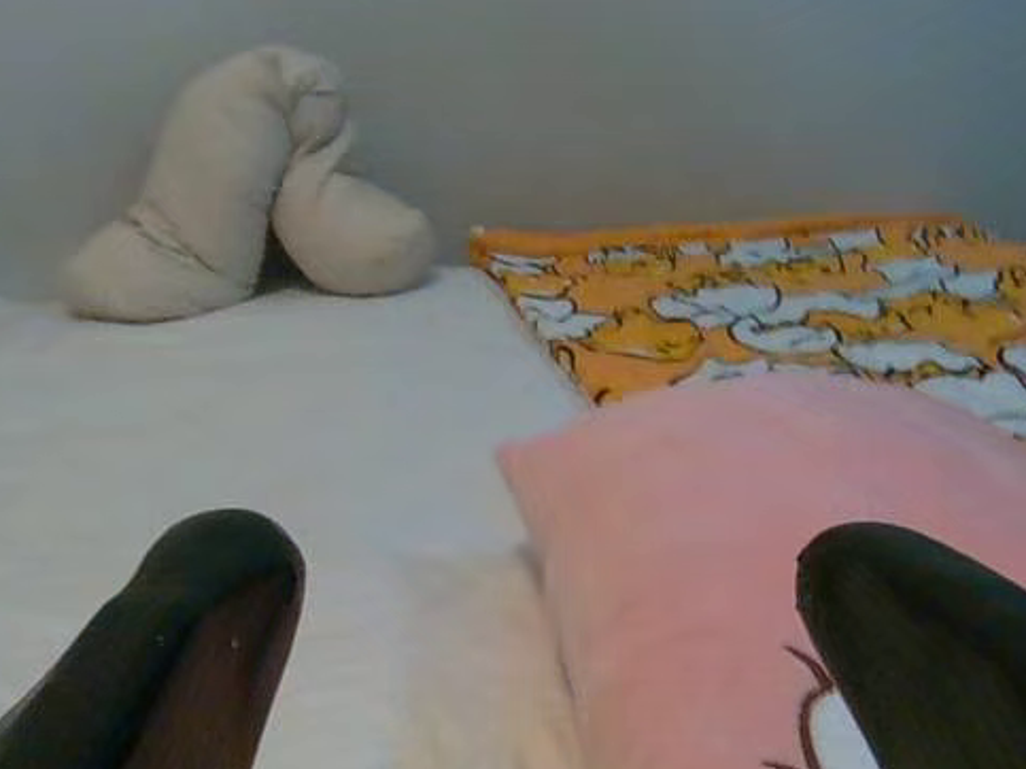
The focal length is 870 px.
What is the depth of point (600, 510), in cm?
37.8
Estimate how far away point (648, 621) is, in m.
0.298
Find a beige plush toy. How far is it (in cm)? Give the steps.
Location: (258, 137)
Endpoints: (223, 65), (251, 291)
Size in the image = sqrt((251 - 223)^2 + (291 - 65)^2) = 228 px
Real size: about 27.0 cm
Depth = focal length * real size / size in the image = 870 * 27.0 / 228 = 103.0 cm
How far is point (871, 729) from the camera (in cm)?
9.3
